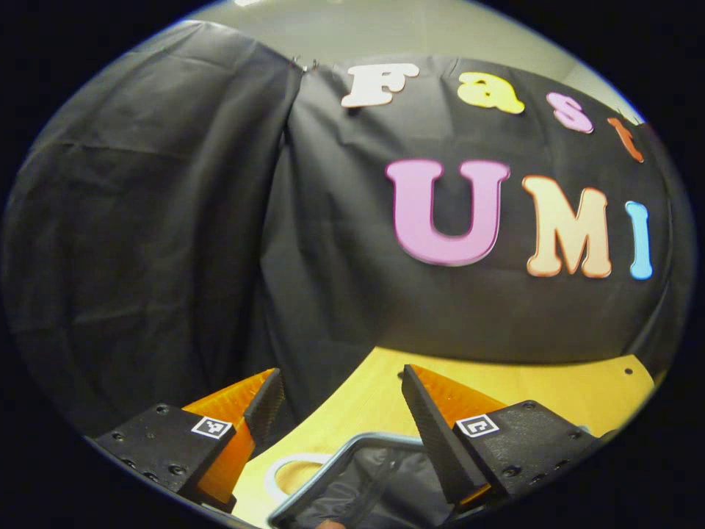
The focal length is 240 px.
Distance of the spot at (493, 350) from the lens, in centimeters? 56.6 centimeters
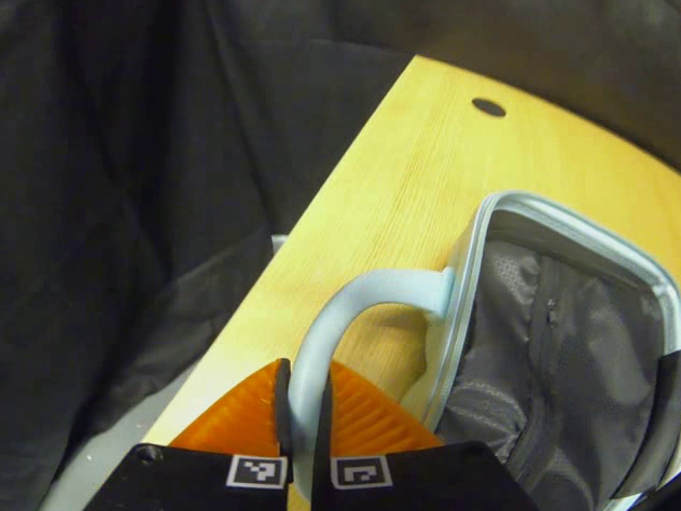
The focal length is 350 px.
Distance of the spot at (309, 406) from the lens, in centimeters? 11.7 centimeters
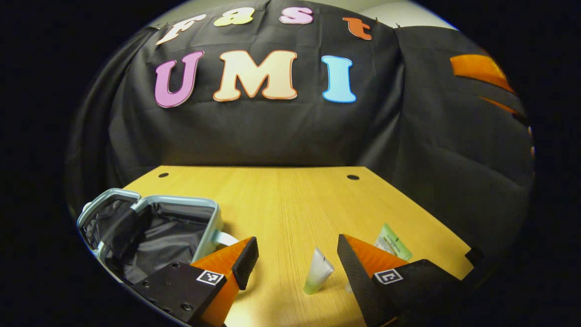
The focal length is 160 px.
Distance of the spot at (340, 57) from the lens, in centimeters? 54.0 centimeters
